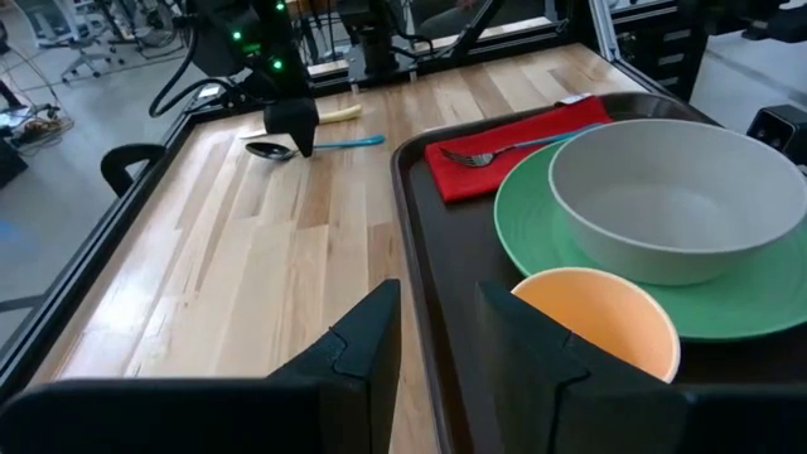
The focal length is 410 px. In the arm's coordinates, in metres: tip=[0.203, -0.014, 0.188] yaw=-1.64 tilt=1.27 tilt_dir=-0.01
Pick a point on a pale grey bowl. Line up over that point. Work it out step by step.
Pale grey bowl: pixel (667, 201)
Spot straight below the gripper: below the picture
Gap right in the picture ≈ 0.204 m
Gap up in the picture ≈ 0.239 m
Picture right, in the arm's axes = (cos(yaw), sin(yaw)) = (cos(-1.64), sin(-1.64)) = (-0.069, -0.998)
Picture up, in the arm's axes = (-sin(yaw), cos(yaw)) = (0.998, -0.069)
Move = gap right * picture right + gap up * picture up = 0.204 * (-0.069, -0.998) + 0.239 * (0.998, -0.069) = (0.224, -0.220) m
Goal = tip + move = (0.203, -0.014) + (0.224, -0.220) = (0.427, -0.234) m
Distance to move = sqrt(0.224^2 + (-0.220)^2) = 0.314 m
Lined up already (within 0.02 m)? 0.314 >= 0.02, so no
